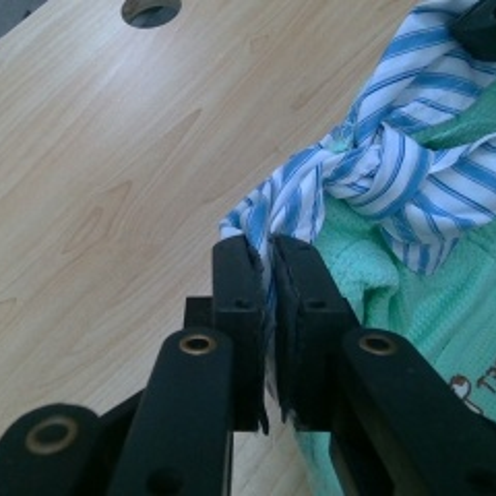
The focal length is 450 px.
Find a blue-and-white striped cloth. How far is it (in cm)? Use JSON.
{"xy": [432, 193], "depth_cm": 11.1}
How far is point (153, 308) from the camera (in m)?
0.25
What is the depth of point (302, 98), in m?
0.30
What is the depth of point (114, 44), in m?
0.34
